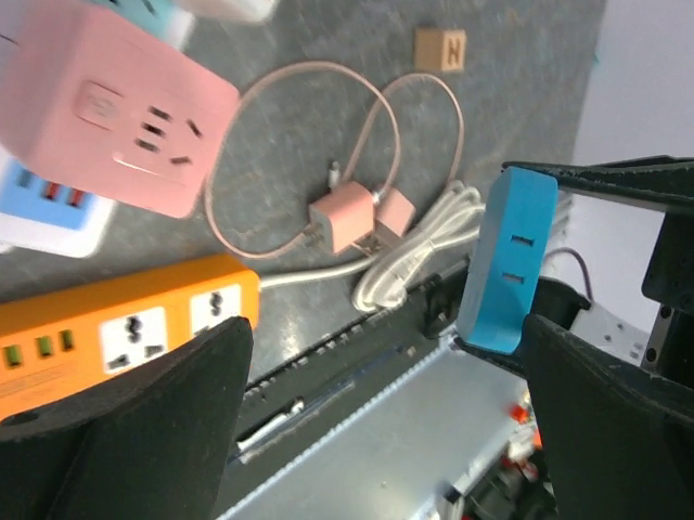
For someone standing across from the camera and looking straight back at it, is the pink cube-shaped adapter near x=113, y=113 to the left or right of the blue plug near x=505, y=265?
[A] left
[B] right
B

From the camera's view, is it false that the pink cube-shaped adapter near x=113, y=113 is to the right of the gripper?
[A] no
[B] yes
B

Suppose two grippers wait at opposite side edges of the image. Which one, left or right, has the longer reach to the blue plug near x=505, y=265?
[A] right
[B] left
B

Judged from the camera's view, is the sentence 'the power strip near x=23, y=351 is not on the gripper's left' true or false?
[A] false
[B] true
A

